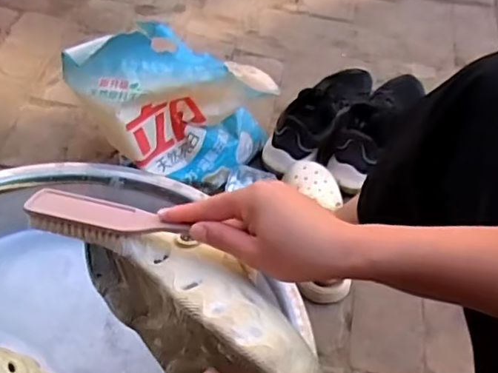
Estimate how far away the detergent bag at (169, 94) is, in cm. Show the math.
Endpoints: (62, 52), (261, 149)
Physical span: about 34.5 cm
Span in the image = sqrt((261 - 62)^2 + (149 - 52)^2) = 221 px
Focal length: about 560 px
Depth = focal length * physical span / span in the image = 560 * 34.5 / 221 = 87.4 cm
